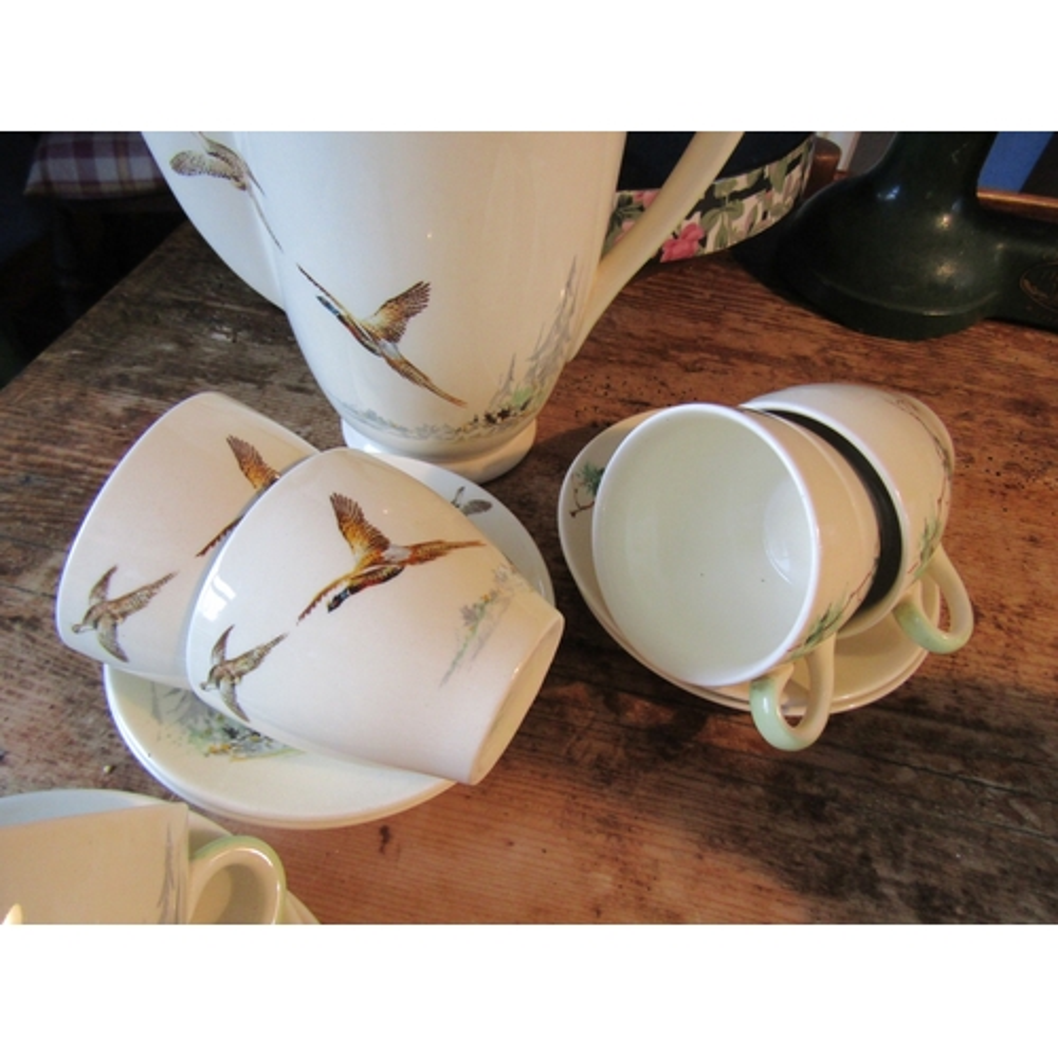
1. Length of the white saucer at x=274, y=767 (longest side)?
12.0 centimeters
